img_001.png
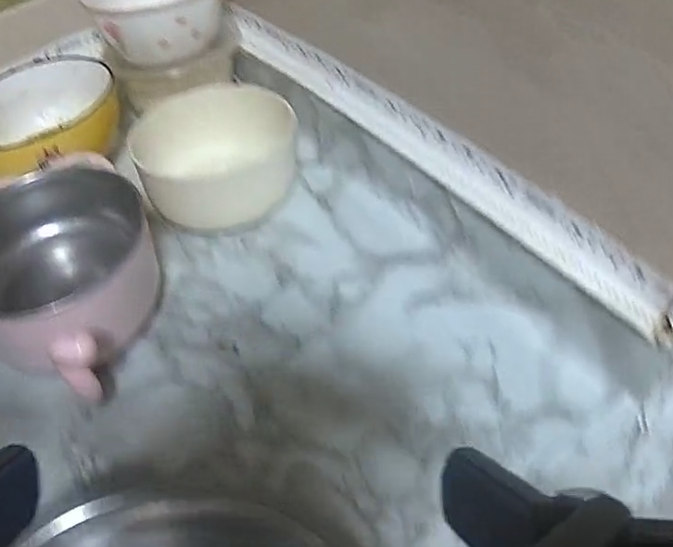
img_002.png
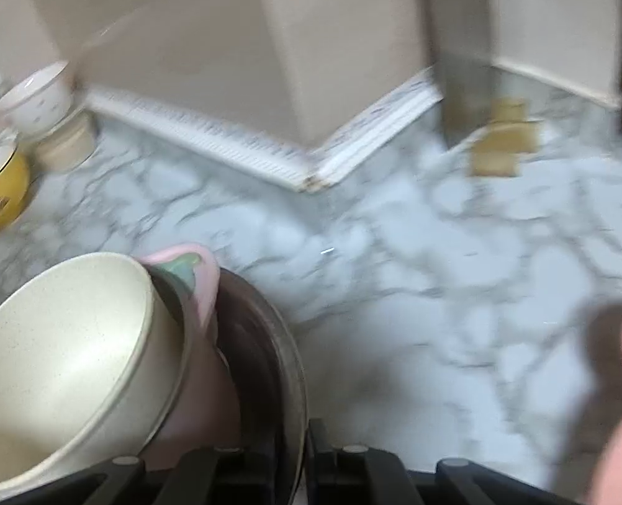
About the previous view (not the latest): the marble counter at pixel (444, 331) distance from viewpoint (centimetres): 39.1
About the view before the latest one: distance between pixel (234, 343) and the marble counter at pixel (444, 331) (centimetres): 12.0
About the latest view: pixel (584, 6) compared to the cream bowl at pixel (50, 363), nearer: cream bowl at pixel (50, 363)
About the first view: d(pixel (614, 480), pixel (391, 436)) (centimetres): 11.8
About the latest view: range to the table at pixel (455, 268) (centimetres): 31.7
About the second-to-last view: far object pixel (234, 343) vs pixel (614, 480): pixel (234, 343)
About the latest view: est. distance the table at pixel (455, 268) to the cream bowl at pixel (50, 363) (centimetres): 26.1
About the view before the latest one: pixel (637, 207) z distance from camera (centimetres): 30.8
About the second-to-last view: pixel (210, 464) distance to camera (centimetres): 33.7
